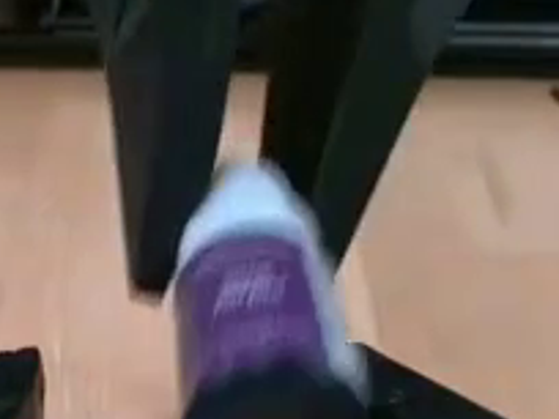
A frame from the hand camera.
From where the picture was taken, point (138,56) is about 11.2 cm away.
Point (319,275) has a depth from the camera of 10.2 cm.
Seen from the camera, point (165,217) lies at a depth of 11.1 cm.
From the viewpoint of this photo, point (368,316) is 34.0 cm away.
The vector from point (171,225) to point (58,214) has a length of 26.2 cm.
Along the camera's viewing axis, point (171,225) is 11.2 cm out.
